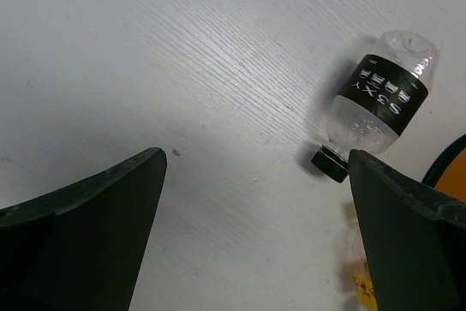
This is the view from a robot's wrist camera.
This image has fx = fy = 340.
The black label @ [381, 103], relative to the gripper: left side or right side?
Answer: Easy: right.
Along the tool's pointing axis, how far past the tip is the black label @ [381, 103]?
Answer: It's 9.0 centimetres.
